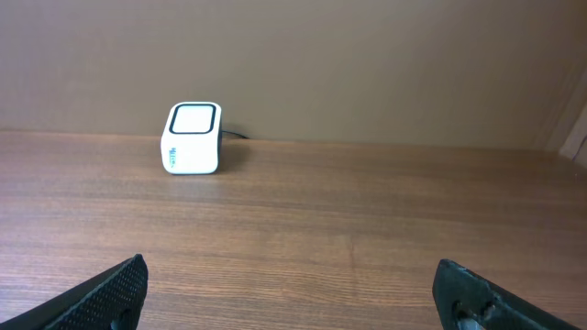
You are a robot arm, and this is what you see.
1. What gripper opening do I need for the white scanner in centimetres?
About 9.4 centimetres across.
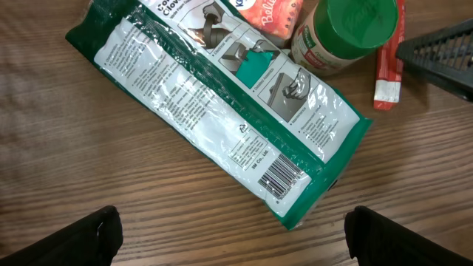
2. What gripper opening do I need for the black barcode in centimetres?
About 3.6 centimetres across.
